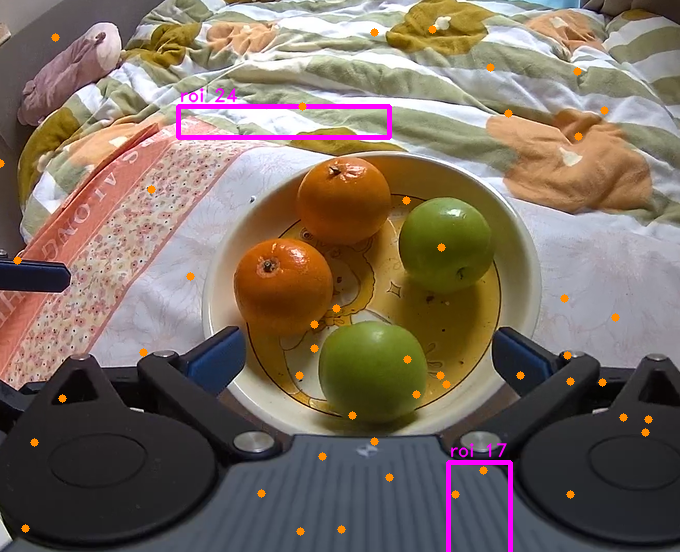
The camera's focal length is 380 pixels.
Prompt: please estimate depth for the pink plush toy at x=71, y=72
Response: 82.2 cm

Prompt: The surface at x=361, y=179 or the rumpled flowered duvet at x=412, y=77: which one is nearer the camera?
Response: The surface at x=361, y=179

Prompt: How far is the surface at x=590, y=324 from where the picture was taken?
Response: 20.1 cm

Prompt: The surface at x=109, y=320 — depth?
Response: 28.3 cm

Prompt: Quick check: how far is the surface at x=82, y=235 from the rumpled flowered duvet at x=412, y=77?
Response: 62.8 cm

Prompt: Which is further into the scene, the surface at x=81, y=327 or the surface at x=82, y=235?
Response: The surface at x=82, y=235

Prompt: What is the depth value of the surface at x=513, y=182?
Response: 49.4 cm

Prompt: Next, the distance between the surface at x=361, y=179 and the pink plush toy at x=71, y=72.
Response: 114.5 cm

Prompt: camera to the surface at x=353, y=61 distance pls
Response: 72.0 cm

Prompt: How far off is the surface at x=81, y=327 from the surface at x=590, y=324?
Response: 39.3 cm

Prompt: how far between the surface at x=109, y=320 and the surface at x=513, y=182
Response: 51.7 cm

